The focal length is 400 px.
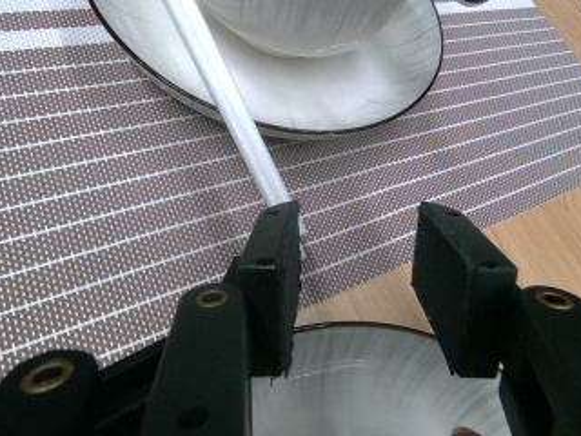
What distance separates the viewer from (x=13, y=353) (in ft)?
0.437

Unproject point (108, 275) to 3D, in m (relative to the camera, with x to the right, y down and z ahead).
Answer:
(-0.067, 0.021, 0.150)

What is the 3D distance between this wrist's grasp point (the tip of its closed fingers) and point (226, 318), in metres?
0.055

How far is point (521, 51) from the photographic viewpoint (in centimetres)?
28.1

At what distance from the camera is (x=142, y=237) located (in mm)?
159

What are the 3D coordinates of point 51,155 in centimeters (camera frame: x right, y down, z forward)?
(-9.5, -2.5, 16.4)

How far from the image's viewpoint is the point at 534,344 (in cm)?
6.0

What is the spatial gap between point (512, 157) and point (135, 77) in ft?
0.701

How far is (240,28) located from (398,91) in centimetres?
8.5

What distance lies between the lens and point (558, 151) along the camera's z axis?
243 millimetres

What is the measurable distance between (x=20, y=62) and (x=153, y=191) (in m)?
0.083

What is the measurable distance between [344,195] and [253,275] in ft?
0.402

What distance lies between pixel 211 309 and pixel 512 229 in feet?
0.634

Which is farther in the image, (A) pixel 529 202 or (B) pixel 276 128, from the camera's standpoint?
(A) pixel 529 202

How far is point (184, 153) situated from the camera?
0.585 ft

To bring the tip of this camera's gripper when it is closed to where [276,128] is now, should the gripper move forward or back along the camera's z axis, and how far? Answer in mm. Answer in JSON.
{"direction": "forward", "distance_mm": 45}

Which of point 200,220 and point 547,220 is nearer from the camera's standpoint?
point 200,220

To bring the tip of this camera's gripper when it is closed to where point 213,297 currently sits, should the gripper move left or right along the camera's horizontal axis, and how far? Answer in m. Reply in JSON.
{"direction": "left", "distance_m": 0.031}

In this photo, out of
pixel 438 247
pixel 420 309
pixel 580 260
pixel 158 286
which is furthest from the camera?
pixel 580 260

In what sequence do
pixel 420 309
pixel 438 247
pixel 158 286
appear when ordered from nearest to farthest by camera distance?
pixel 438 247 → pixel 158 286 → pixel 420 309

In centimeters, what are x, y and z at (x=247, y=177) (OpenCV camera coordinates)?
(-1.9, -1.9, 18.1)

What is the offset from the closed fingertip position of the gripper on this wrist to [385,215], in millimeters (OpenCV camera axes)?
(30, -8, 79)

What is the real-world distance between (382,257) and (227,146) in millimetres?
88

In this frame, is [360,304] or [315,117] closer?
[360,304]

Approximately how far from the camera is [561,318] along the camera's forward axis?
0.202 ft

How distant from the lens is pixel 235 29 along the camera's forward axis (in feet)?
0.556

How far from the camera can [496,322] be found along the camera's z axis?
7.3 cm
